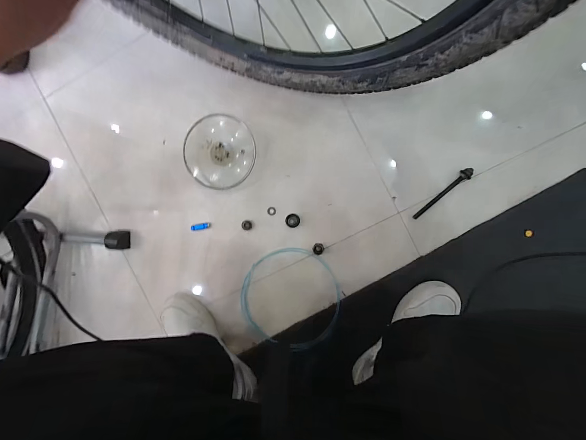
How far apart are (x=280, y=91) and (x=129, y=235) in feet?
1.561

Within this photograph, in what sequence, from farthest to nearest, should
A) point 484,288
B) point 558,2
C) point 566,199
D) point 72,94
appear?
point 72,94 > point 566,199 > point 484,288 > point 558,2

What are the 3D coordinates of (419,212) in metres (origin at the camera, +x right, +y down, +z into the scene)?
(0.263, -0.015, 0.566)

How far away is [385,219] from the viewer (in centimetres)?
58.2

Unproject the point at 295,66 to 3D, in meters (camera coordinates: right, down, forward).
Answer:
(0.005, -0.280, 0.500)

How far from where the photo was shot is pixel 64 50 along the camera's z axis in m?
0.622

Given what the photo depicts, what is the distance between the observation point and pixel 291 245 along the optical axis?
599 mm

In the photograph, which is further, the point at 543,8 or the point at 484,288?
the point at 484,288

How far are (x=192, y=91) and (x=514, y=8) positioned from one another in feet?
1.812

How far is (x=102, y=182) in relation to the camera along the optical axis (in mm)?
651

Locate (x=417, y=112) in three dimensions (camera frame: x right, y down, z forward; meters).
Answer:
(0.258, -0.222, 0.567)

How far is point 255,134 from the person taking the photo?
0.598m

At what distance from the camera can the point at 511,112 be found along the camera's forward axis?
1.802ft

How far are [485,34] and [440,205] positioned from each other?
1.103 feet

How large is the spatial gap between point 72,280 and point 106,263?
10.0 cm

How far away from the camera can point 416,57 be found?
370 millimetres

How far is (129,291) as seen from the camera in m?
0.653

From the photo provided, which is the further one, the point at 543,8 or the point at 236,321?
the point at 236,321

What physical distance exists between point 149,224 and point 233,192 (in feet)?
0.724

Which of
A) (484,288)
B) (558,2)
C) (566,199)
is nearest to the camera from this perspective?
(558,2)

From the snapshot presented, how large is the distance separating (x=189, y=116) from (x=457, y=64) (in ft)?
1.681

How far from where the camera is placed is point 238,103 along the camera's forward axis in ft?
1.931

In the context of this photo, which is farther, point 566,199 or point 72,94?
point 72,94
